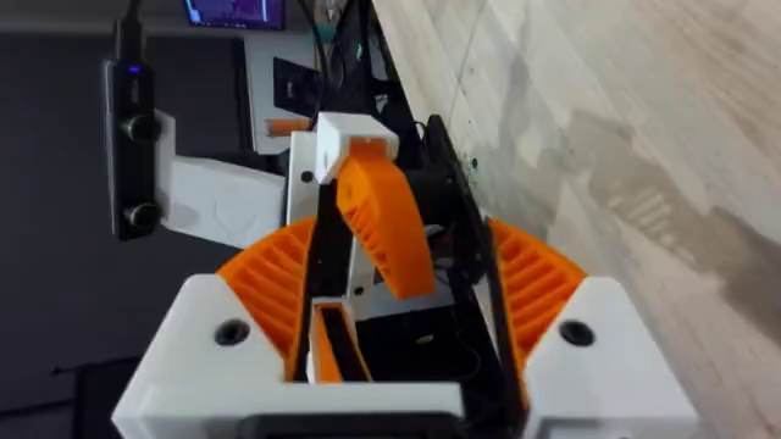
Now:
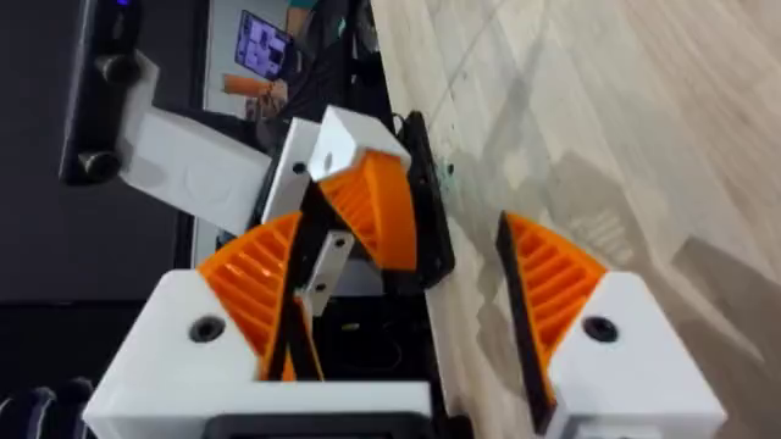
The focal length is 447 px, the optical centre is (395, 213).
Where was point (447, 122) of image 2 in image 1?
[463, 119]
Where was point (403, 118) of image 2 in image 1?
[424, 124]
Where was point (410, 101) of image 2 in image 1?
[428, 106]
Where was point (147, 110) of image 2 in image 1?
[173, 159]
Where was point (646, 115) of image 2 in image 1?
[642, 66]
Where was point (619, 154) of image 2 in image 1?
[624, 112]
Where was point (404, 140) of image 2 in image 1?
[427, 144]
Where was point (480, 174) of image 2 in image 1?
[501, 162]
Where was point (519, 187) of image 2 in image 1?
[537, 163]
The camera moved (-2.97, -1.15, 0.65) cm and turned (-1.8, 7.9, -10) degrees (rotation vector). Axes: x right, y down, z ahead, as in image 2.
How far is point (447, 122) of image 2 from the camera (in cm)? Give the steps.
In image 1: (463, 119)
Lens distortion: small
Without the rotation = (463, 119) rotated by (1.8, -7.9, 10) degrees = (418, 114)
Disparity in x = 418 − 447 = -29 px
Pixels from centre = 418 − 395 = 23 px
Depth = (focal length × move right − pixels from centre × move ahead) / disparity = (447 × (-2.97) − 23 × 0.65) / (-29) = (-1327.59 − 14.95) / (-29) = -1342.54 / (-29) = 46.3 cm
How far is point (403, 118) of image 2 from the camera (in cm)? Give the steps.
In image 1: (424, 124)
Lens distortion: small
Without the rotation = (424, 124) rotated by (1.8, -7.9, 10) degrees = (379, 111)
Disparity in x = 379 − 403 = -24 px
Pixels from centre = 379 − 395 = -16 px
Depth = (focal length × move right − pixels from centre × move ahead) / disparity = (447 × (-2.97) − (-16) × 0.65) / (-24) = (-1327.59 − (-10.4)) / (-24) = -1317.19 / (-24) = 54.9 cm
